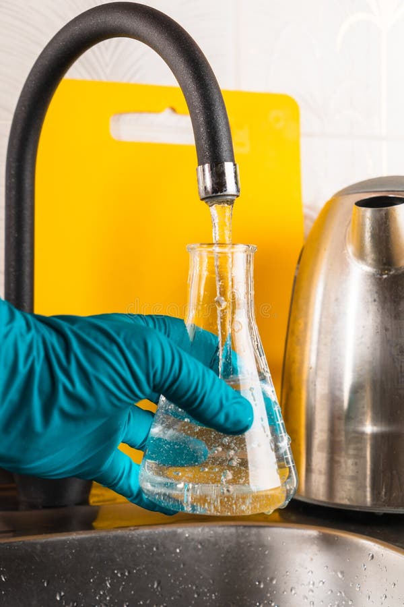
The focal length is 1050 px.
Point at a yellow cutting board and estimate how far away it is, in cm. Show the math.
Pixel: (159, 206)
Opposite edges: (38, 197), (301, 214)
Size in pixels = √((301 − 38)² + (214 − 197)²) = 264 px
Real size ≈ 20.8 cm
Distance = focal length × real size / size in pixels = 1050 × 20.8 / 264 = 82.7 cm
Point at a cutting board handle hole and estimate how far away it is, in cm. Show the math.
Pixel: (153, 127)
Opposite edges: (110, 125), (192, 129)
Size in pixels = √((192 − 110)² + (129 − 125)²) = 82 px
Real size ≈ 6.6 cm
Distance = focal length × real size / size in pixels = 1050 × 6.6 / 82 = 84.5 cm
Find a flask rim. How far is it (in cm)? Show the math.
Pixel: (221, 247)
Opposite edges: (186, 247), (256, 248)
Size in pixels = √((256 − 186)² + (248 − 247)²) = 70 px
Real size ≈ 3.5 cm
Distance = focal length × real size / size in pixels = 1050 × 3.5 / 70 = 52.5 cm
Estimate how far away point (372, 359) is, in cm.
69.4
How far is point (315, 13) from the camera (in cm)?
91.5
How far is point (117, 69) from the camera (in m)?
0.84
